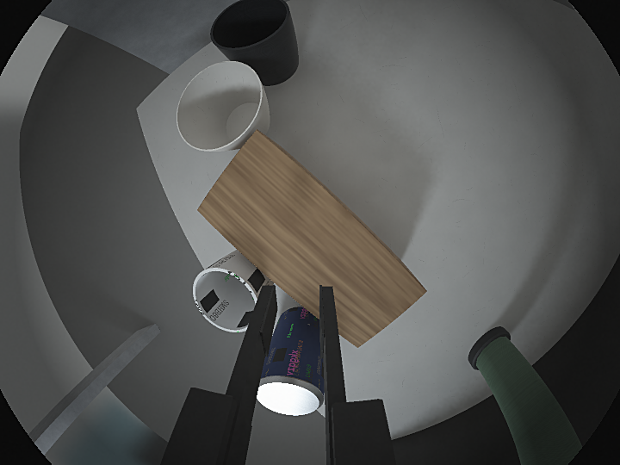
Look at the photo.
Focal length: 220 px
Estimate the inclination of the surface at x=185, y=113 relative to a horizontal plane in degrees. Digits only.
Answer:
84
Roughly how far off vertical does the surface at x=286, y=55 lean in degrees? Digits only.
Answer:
2
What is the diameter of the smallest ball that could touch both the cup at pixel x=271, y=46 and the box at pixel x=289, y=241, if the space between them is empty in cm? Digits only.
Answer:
7
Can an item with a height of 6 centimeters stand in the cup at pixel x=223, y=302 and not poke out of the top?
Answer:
yes
